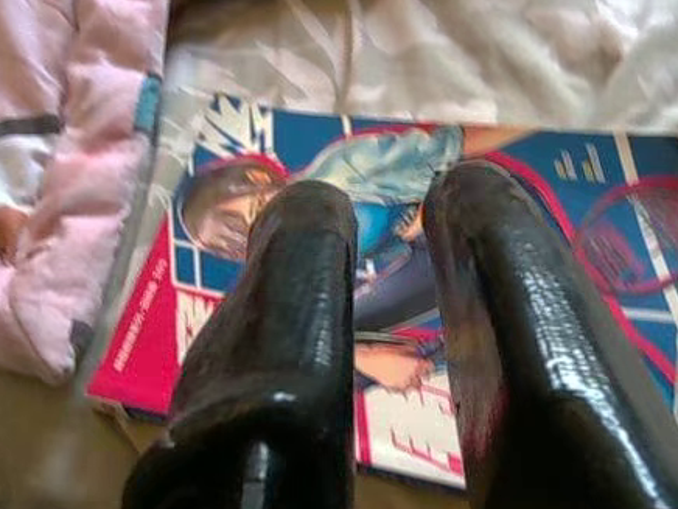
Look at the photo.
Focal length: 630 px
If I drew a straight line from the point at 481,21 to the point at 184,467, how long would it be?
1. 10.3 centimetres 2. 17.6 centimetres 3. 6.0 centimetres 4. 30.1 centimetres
4.

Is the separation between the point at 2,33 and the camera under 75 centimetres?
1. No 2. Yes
2.

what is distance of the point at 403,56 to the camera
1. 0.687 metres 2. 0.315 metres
2.

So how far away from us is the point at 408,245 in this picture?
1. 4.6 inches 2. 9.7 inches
2.

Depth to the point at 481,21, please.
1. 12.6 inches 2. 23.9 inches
1.

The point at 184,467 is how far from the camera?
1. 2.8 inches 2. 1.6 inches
1.

